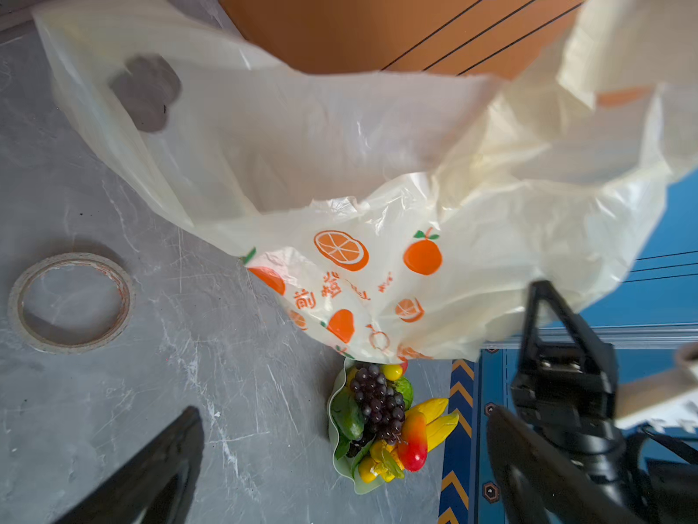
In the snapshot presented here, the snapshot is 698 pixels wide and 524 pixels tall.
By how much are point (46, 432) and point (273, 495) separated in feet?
0.950

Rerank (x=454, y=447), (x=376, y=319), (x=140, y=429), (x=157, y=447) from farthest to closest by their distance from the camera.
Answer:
(x=454, y=447) → (x=140, y=429) → (x=376, y=319) → (x=157, y=447)

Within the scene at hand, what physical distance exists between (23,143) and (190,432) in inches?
14.98

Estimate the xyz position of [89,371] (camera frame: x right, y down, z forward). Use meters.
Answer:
(-0.267, 0.105, 0.301)

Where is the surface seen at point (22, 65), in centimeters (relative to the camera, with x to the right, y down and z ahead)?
(-33.7, -19.0, 29.6)

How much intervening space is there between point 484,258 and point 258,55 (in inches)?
8.96

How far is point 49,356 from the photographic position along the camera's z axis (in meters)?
0.282

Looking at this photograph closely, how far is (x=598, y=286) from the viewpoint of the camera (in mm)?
227

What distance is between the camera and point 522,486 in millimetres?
79

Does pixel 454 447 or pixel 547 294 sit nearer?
pixel 547 294

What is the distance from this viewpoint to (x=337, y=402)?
0.472m

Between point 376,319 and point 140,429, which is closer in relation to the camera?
point 376,319

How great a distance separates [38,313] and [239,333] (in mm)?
211

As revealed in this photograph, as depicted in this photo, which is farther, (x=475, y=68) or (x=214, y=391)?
(x=475, y=68)

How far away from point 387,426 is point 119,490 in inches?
19.17

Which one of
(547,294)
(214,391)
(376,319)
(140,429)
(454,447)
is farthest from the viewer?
(454,447)

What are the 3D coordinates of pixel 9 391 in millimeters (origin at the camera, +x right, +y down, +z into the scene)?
(-302, 108, 260)

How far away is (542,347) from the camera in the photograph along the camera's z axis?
26.4 cm

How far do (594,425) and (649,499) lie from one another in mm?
73

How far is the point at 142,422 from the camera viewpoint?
329 mm

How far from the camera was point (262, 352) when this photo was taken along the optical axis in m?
0.455

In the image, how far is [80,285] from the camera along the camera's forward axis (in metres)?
0.306

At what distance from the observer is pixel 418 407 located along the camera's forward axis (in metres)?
0.558
